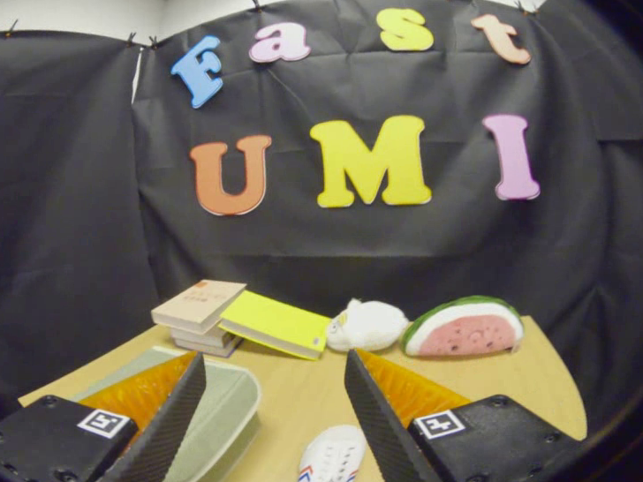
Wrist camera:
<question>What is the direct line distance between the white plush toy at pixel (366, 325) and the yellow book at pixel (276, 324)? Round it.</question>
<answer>The distance of the white plush toy at pixel (366, 325) from the yellow book at pixel (276, 324) is about 21 centimeters.</answer>
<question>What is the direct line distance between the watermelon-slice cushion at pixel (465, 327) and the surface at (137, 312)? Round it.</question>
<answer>The distance of the watermelon-slice cushion at pixel (465, 327) from the surface at (137, 312) is about 114 centimeters.</answer>
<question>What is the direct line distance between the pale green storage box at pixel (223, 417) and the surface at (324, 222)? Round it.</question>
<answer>The distance of the pale green storage box at pixel (223, 417) from the surface at (324, 222) is about 67 centimeters.</answer>
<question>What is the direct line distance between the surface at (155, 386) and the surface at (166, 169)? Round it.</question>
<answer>The distance of the surface at (155, 386) from the surface at (166, 169) is about 106 centimeters.</answer>
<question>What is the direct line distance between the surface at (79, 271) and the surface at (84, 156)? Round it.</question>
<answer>The distance of the surface at (79, 271) from the surface at (84, 156) is about 50 centimeters.</answer>
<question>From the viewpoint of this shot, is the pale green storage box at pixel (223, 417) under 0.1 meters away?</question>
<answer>no</answer>
